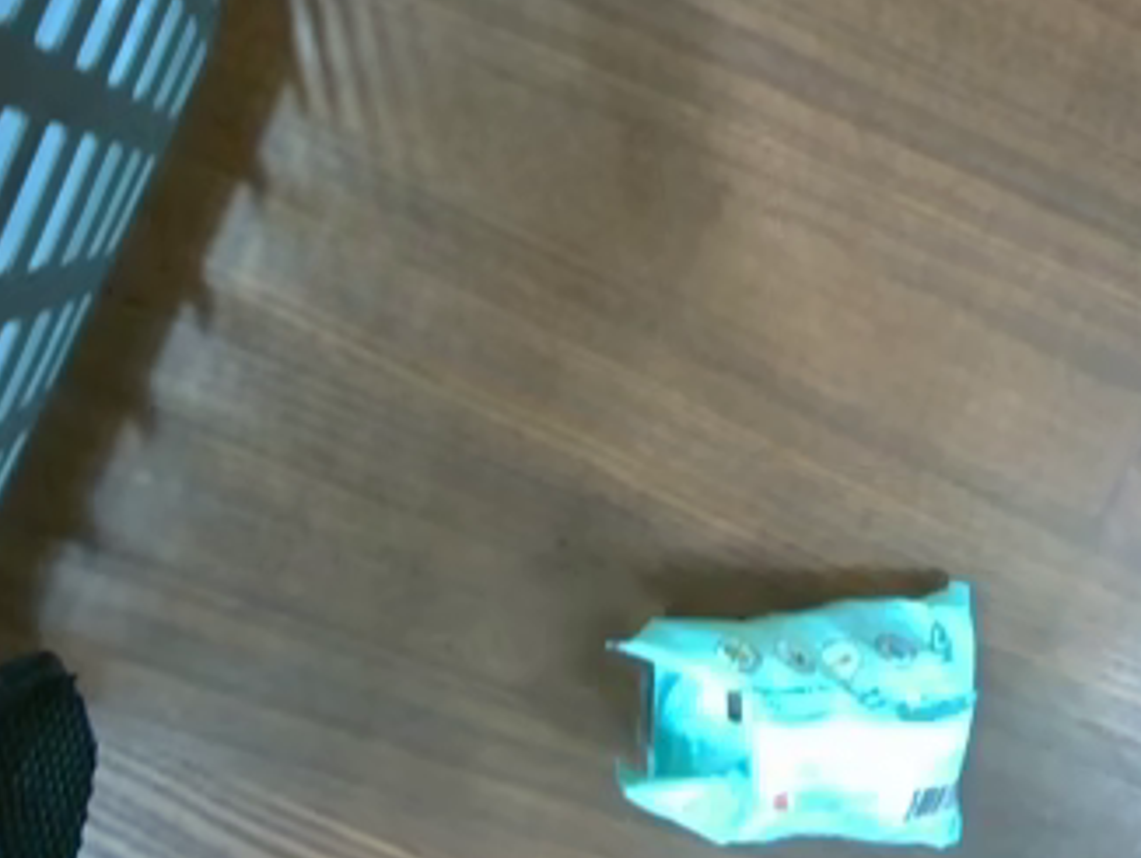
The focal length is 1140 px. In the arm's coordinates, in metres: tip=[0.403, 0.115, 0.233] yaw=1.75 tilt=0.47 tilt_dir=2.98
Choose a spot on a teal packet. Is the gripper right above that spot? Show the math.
Teal packet: pixel (806, 716)
Going straight down, the gripper lands at: (520, 410)
Error right in the image ≈ 0.078 m
Error up in the image ≈ -0.081 m
Image right, in the arm's axes = (cos(yaw), sin(yaw)) = (cos(1.75), sin(1.75)) = (-0.178, 0.984)
Image up, in the arm's axes = (-sin(yaw), cos(yaw)) = (-0.984, -0.178)
Move = error right * image right + error up * image up = 0.078 * (-0.178, 0.984) + (-0.081) * (-0.984, -0.178) = (0.066, 0.091) m
New position = tip + move = (0.403, 0.115) + (0.066, 0.091) = (0.469, 0.206) m
Distance to move = sqrt(0.066^2 + 0.091^2) = 0.112 m
Lined up (within 0.02 m)? 0.112 >= 0.02, so no
